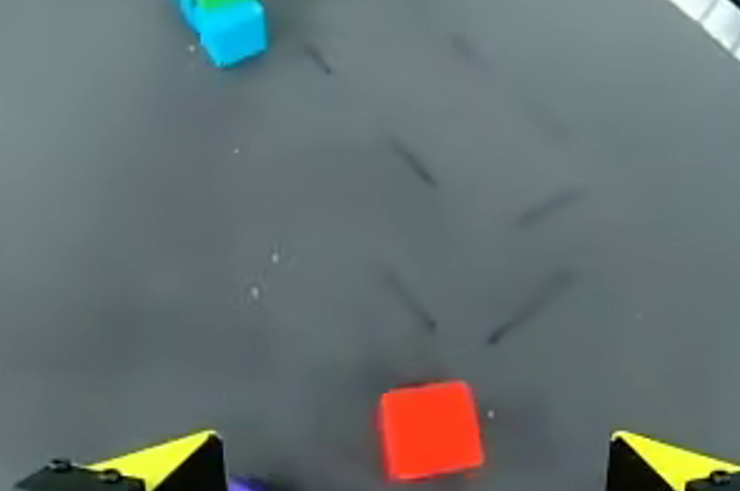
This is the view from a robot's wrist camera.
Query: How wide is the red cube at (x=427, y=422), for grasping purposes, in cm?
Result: 3.2 centimeters
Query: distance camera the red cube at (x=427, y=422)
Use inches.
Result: 6.7 inches
